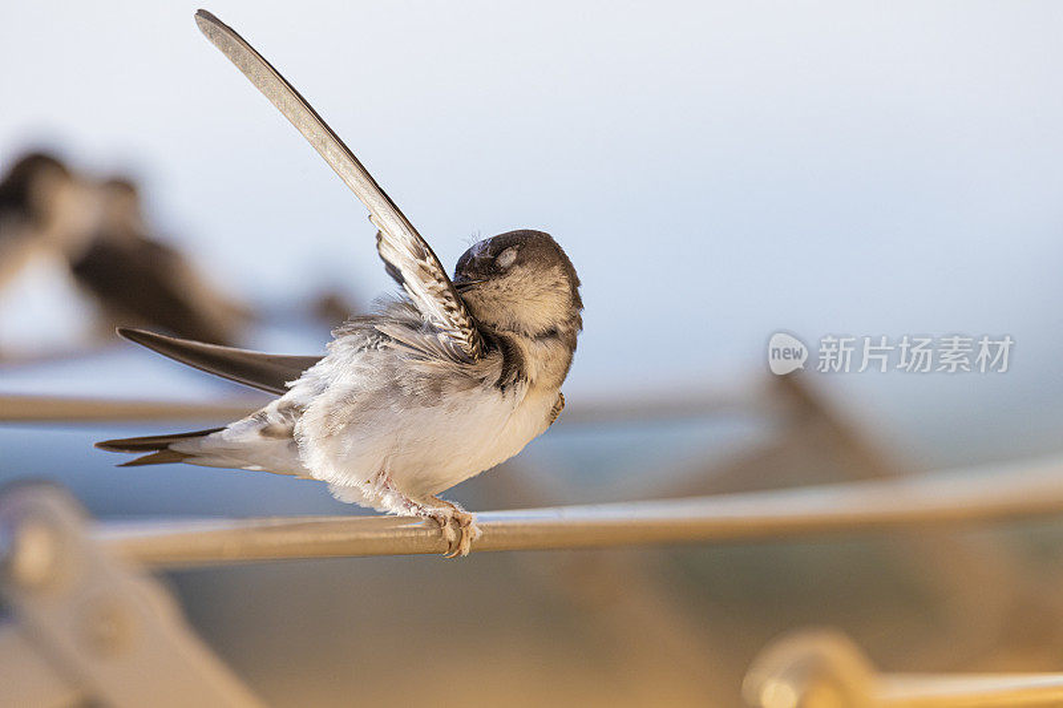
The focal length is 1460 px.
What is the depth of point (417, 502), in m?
0.305
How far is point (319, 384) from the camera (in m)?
0.312
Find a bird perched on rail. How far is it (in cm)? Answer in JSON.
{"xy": [393, 357], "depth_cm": 30.7}
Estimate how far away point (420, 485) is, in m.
0.306
